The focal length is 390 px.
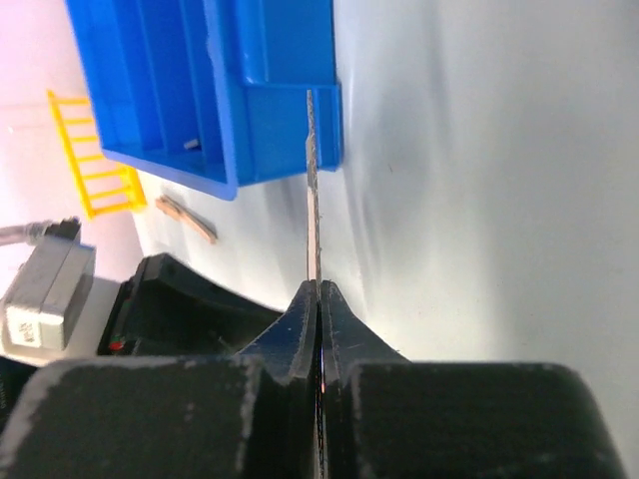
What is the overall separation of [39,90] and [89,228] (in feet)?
0.900

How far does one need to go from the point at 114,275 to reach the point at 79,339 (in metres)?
0.716

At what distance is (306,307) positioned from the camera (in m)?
0.109

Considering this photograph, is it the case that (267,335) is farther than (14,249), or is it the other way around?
(14,249)

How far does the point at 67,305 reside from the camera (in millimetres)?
188

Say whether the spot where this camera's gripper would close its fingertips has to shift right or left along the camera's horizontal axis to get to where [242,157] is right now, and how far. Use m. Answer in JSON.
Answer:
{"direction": "left", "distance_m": 0.044}

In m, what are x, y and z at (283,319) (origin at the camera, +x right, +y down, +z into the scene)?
(-0.011, 0.020, 0.100)

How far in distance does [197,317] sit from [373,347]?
0.646ft

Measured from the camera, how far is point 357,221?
0.270m

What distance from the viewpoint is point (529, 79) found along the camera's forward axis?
16.1 centimetres

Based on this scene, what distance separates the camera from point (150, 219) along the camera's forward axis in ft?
2.341

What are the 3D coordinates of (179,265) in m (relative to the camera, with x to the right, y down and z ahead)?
(-0.093, 0.015, 0.251)

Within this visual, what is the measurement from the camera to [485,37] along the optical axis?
17.0 cm

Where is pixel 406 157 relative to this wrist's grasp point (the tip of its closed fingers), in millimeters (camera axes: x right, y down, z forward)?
(48, -65, 73)

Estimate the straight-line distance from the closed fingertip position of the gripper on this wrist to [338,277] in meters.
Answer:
0.157

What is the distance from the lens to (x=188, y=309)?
0.813 ft

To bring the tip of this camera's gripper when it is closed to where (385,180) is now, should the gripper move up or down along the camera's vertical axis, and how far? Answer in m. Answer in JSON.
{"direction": "up", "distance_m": 0.055}

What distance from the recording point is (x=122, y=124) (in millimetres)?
465

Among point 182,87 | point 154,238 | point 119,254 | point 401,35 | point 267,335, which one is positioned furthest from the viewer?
point 119,254

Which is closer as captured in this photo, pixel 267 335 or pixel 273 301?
pixel 267 335

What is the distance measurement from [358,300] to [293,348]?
215 millimetres

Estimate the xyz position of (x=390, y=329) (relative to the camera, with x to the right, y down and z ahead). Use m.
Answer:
(0.047, 0.061, 0.274)

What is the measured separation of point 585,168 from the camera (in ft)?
0.503

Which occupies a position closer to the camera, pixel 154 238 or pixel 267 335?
pixel 267 335

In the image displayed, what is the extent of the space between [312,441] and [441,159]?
0.561 feet

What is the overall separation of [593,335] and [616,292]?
0.92 inches

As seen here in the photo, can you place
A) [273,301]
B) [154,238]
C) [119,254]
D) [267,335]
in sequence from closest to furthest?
1. [267,335]
2. [273,301]
3. [154,238]
4. [119,254]
